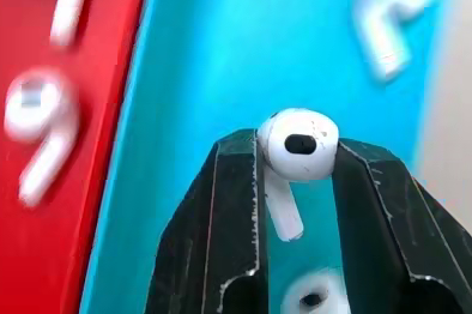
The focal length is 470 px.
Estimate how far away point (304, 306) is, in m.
0.122
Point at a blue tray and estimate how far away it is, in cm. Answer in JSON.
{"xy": [248, 37], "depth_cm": 12.9}
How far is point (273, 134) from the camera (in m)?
0.096
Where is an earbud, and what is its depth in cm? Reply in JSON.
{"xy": [40, 109], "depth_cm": 12.3}
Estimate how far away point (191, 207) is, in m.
0.071
